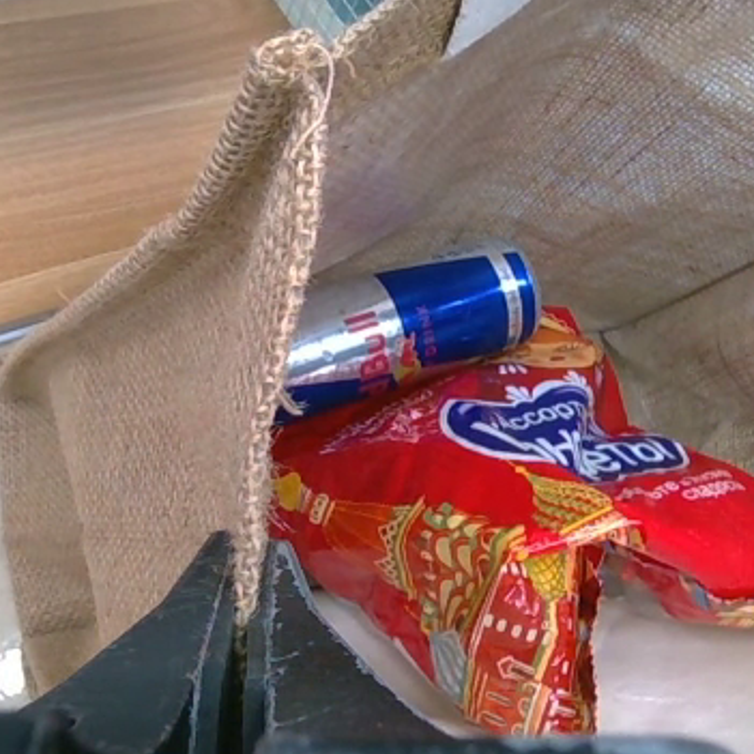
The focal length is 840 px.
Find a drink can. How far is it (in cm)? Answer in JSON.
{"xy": [377, 331], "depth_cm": 33.8}
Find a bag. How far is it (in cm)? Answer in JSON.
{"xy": [697, 97], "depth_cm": 28.4}
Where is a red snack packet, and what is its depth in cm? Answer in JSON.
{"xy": [462, 505], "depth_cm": 26.4}
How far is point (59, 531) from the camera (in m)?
0.33
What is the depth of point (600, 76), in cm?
28.8
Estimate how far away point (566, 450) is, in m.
0.30
